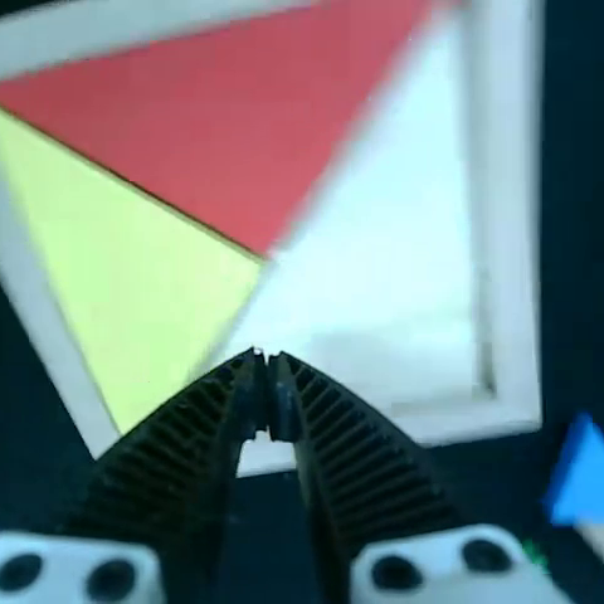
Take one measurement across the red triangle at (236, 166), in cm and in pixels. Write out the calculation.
True size ≈ 4.8 cm
Endpoints: (204, 33), (258, 253)
Size in pixels = √((258 − 204)² + (253 − 33)²) = 227 px
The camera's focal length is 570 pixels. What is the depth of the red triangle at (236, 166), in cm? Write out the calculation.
Distance from the camera = focal length × true size ÷ size in pixels = 570 × 4.8 ÷ 227 = 12.1 cm
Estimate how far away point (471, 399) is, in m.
0.158
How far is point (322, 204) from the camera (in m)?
0.134
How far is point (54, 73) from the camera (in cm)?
12.1
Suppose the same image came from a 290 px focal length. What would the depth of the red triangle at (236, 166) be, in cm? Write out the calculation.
Distance from the camera = focal length × true size ÷ size in pixels = 290 × 4.8 ÷ 227 = 6.1 cm
